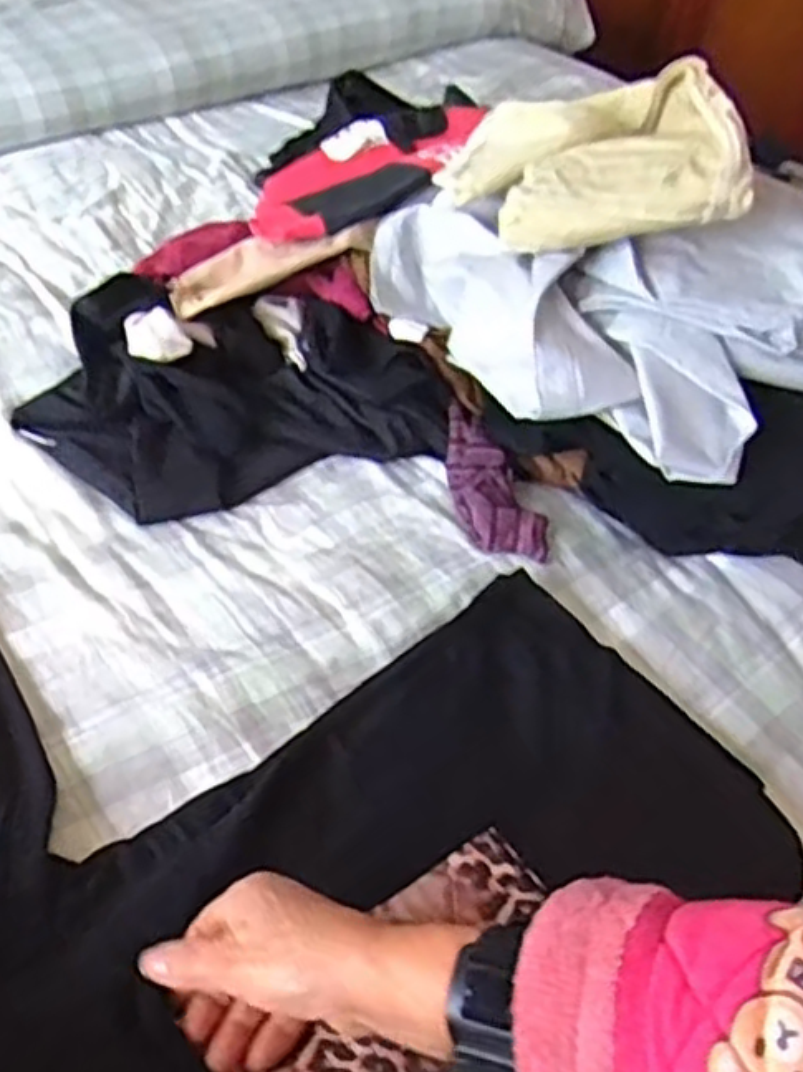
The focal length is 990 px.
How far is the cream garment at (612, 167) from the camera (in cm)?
77.3
